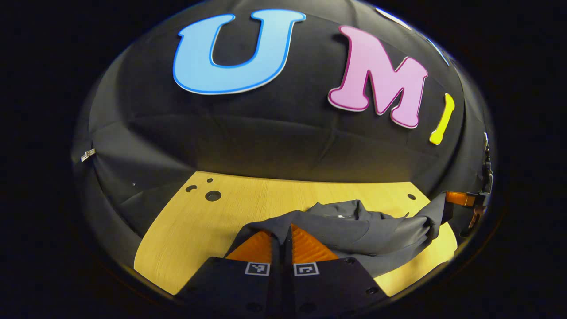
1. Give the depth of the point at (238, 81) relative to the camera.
264 mm
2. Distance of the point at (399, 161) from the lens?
434 mm
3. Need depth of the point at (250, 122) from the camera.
343 mm
